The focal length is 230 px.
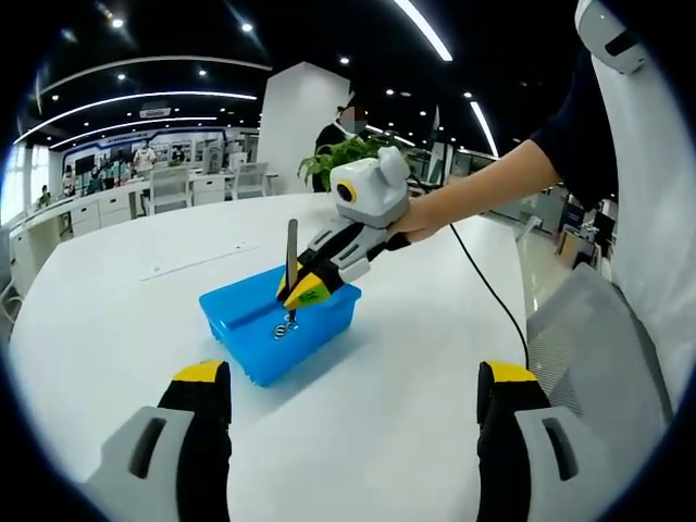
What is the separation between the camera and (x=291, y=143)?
9.421 ft

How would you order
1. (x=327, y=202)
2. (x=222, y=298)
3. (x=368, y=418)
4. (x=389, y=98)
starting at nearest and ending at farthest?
1. (x=368, y=418)
2. (x=222, y=298)
3. (x=327, y=202)
4. (x=389, y=98)

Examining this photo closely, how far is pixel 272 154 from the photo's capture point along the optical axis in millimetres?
3150

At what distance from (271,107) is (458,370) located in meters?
4.103

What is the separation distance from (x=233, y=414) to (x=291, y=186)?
3197 millimetres

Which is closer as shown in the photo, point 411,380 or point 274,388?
point 274,388

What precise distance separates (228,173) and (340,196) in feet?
9.725

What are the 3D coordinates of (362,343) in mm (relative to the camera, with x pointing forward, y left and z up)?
(272, -13, -101)

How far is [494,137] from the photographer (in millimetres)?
3954

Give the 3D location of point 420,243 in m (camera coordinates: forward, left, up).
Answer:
(0.685, -0.209, 0.058)

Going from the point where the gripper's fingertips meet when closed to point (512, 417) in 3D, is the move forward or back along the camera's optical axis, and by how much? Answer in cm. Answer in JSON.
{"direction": "back", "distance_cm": 6.4}

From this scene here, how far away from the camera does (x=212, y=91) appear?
3184 mm

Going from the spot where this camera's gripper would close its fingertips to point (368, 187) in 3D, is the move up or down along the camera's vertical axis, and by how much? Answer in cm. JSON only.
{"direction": "up", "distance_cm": 13.1}

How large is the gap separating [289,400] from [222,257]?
0.360 meters

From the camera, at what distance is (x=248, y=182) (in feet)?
8.393

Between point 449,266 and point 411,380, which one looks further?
point 449,266

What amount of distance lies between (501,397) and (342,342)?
0.728 ft

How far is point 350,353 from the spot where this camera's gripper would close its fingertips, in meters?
0.146

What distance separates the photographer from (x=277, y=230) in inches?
24.87

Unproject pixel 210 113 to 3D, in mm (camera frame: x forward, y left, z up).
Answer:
(3981, 3518, 3667)

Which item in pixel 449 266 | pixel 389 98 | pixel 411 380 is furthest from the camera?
pixel 389 98

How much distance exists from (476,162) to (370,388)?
589.8 cm

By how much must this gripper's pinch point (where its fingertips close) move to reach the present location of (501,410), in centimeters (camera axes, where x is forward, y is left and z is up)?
(-5.8, -5.2, 0.3)

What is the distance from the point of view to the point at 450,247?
693mm

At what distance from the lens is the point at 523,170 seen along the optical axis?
21.1cm

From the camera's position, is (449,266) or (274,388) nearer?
(274,388)

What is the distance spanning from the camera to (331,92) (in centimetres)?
295.7
